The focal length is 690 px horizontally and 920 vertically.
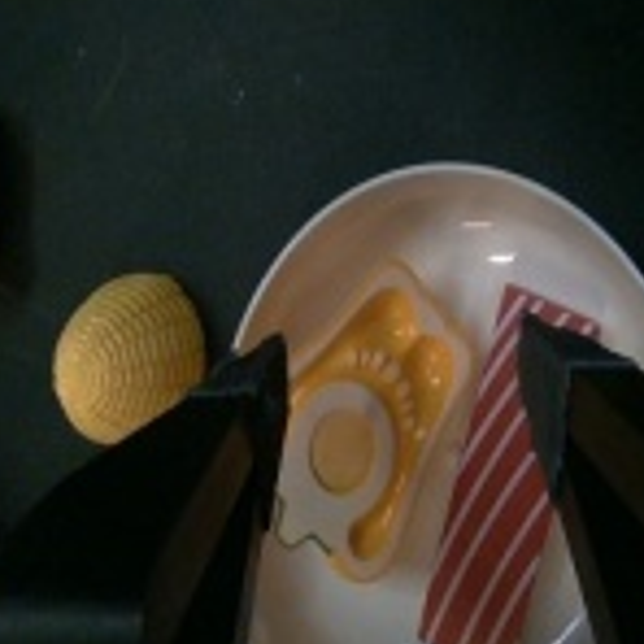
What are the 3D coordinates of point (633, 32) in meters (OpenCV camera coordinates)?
(0.076, -0.053, 0.160)

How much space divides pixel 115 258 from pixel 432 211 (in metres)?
0.10

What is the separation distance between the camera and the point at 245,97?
19.2cm

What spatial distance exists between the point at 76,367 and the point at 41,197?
0.05 meters

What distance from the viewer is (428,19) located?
175mm

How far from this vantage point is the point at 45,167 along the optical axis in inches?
8.43

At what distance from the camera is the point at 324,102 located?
18.5cm

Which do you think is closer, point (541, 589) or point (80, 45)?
point (541, 589)

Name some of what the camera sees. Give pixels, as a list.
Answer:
- fried egg [367,432]

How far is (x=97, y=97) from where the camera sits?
0.21m

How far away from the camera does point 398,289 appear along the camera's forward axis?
0.17 metres

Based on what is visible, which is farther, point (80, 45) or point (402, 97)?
point (80, 45)

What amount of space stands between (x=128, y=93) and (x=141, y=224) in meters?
0.03

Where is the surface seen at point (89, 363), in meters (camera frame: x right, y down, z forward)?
(-0.061, 0.008, 0.183)

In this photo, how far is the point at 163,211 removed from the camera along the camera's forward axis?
0.664ft

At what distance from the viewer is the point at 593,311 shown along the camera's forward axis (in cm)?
16.1

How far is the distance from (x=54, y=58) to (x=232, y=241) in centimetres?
7.3
